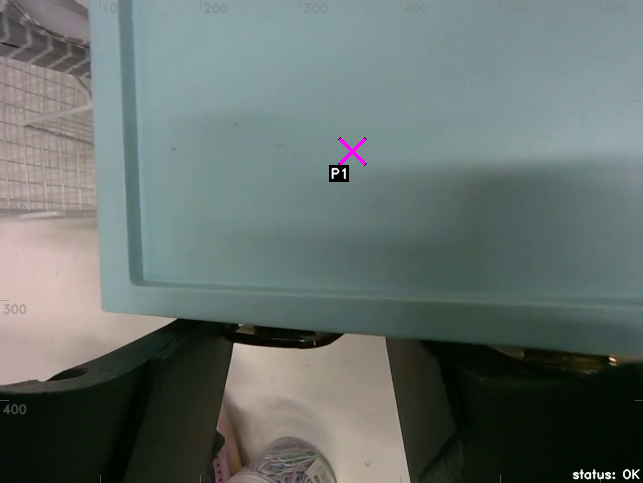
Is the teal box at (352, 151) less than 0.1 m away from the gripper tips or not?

yes

